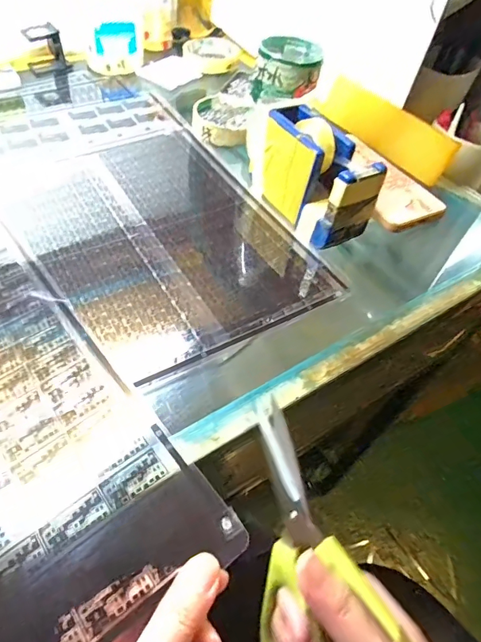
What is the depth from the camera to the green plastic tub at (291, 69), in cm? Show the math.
Edge pixels: (255, 68), (321, 68)
Actual size parallel to the image plane: about 6.6 cm
Size in the image = 321 - 255 = 66 px
Focal length: about 440 px
Distance = focal length * actual size / size in the image = 440 * 6.6 / 66 = 44.0 cm
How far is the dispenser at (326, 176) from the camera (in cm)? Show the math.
Edge pixels: (251, 123), (369, 221)
Actual size parallel to the image plane: about 14.2 cm
Size in the image = sqrt((369 - 251)^2 + (221 - 123)^2) = 153 px
Distance = focal length * actual size / size in the image = 440 * 14.2 / 153 = 40.8 cm
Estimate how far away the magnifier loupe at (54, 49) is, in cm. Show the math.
Edge pixels: (42, 24), (53, 73)
Actual size parallel to the image plane: about 7.1 cm
Size in the image = sqrt((53 - 42)^2 + (73 - 24)^2) = 50 px
Distance = focal length * actual size / size in the image = 440 * 7.1 / 50 = 62.5 cm
